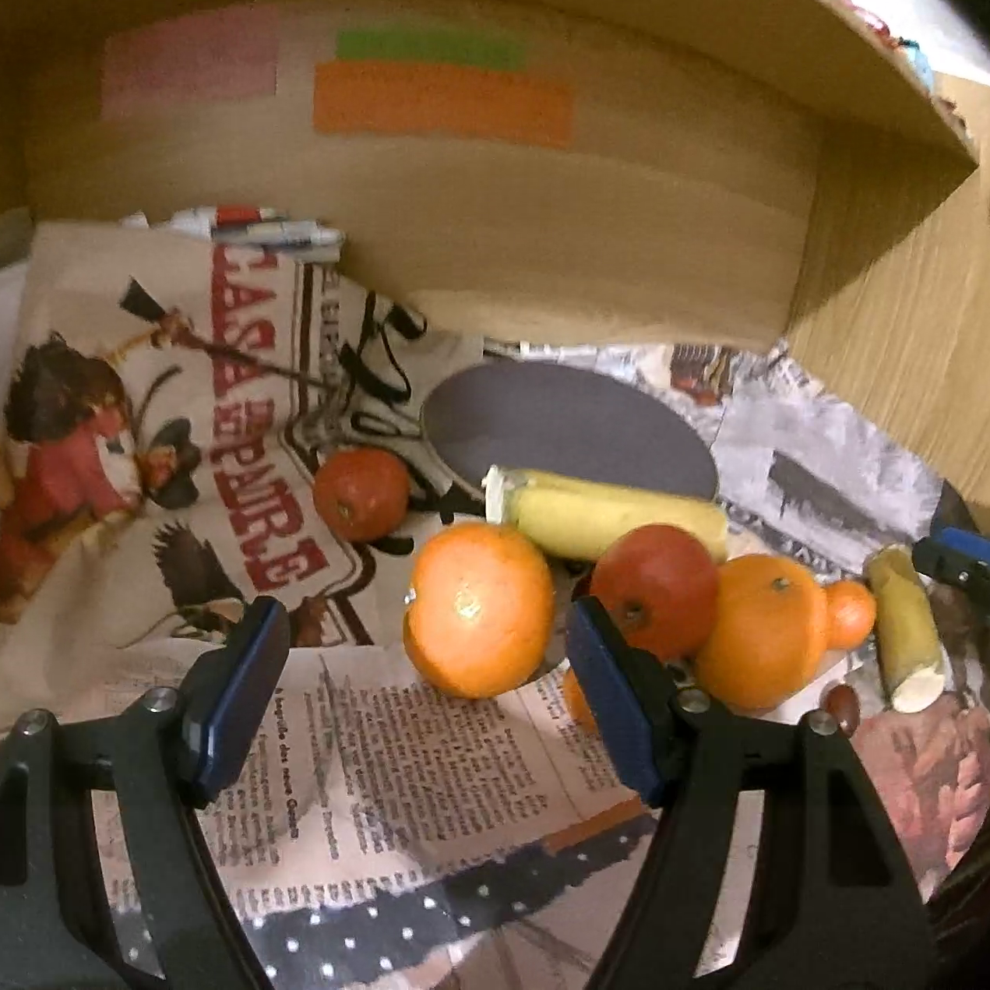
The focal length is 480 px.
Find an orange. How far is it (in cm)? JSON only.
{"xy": [479, 630], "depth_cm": 13.9}
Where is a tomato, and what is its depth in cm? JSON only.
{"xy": [658, 590], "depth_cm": 13.9}
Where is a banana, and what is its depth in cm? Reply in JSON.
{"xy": [607, 512], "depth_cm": 17.8}
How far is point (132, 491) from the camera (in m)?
0.230
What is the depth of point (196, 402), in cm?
25.6
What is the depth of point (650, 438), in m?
0.308
